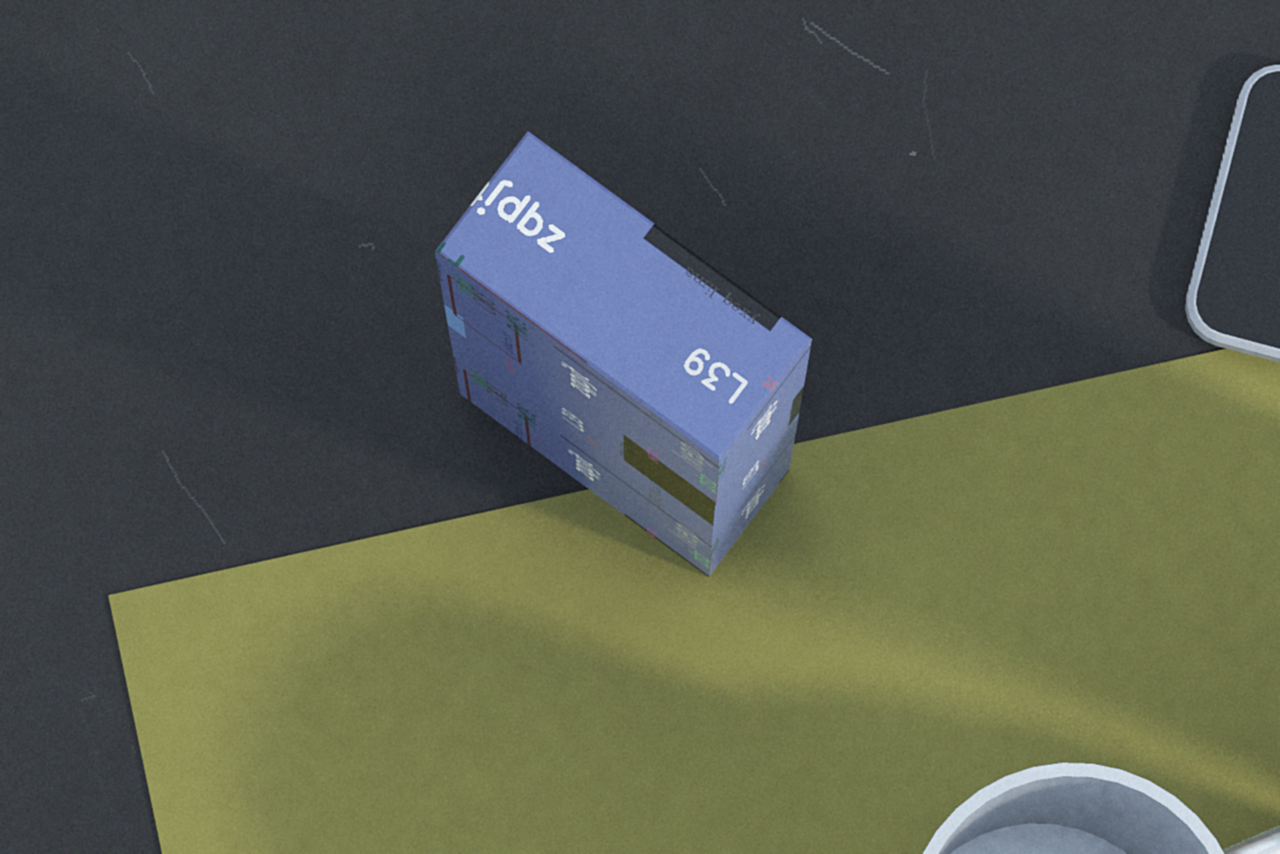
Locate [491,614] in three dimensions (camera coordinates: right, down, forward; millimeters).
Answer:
(-38, 48, 1342)

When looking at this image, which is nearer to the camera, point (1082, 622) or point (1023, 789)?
point (1023, 789)

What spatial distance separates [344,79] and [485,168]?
43 mm

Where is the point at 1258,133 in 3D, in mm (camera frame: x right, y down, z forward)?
(158, -75, 1356)

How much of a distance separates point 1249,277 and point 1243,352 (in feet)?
0.063

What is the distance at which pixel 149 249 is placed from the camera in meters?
1.360

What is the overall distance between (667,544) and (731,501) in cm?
8.1

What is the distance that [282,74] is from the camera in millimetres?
1368

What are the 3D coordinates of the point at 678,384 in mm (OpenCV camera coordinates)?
(9, -9, 1174)

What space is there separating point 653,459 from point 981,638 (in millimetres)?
144

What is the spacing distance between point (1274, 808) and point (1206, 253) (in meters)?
0.142

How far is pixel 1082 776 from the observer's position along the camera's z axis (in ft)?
4.014

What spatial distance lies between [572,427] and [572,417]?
14 mm

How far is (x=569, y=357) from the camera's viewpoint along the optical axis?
3.887 feet

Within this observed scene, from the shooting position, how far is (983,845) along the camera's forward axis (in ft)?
4.357

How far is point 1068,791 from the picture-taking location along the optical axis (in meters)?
1.255

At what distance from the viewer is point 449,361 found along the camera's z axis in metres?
1.355

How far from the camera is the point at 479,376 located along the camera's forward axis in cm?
130.2

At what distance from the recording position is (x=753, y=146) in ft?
4.478
